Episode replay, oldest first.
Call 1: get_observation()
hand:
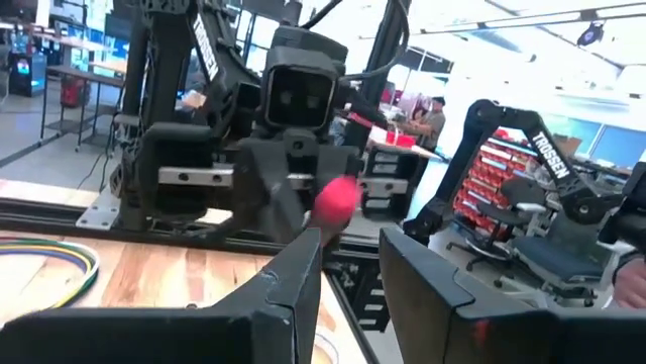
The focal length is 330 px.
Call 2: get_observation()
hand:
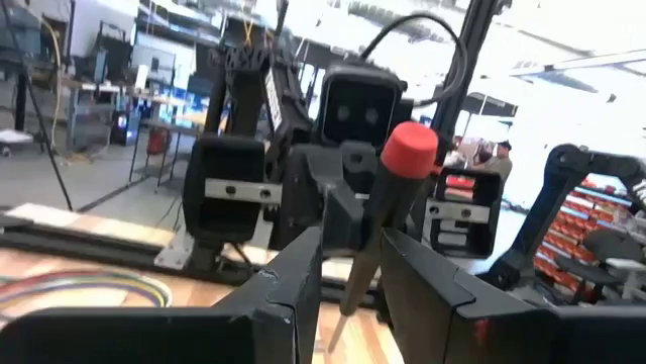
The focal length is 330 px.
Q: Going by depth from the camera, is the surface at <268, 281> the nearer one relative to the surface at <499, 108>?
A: Yes
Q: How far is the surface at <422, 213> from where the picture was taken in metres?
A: I'd say 0.19 m.
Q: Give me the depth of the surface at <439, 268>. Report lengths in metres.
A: Roughly 0.07 m from the viewpoint.
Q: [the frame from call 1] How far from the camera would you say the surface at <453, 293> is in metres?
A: Estimated at 0.06 m.
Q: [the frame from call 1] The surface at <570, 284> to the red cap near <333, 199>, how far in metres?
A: 2.98 m
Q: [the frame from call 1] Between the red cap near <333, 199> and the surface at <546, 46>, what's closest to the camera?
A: The closer one is the red cap near <333, 199>.
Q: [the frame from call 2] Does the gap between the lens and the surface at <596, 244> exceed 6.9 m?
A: No
